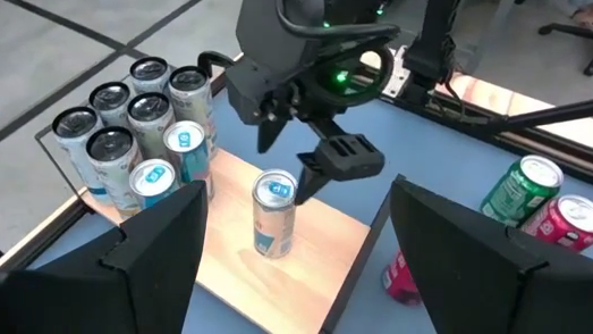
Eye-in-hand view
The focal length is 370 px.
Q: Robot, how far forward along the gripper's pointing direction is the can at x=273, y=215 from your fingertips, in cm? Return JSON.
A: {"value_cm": 26.7}
